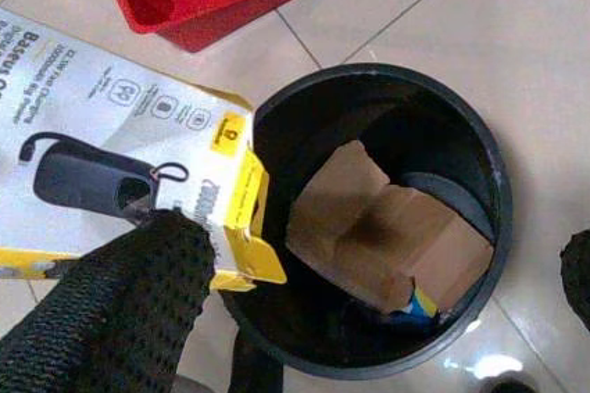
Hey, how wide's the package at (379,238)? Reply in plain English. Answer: Just about 13.4cm.
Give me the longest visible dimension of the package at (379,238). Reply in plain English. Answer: It measures roughly 20.4cm.
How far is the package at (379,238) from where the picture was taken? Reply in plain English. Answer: 60.9cm or so.
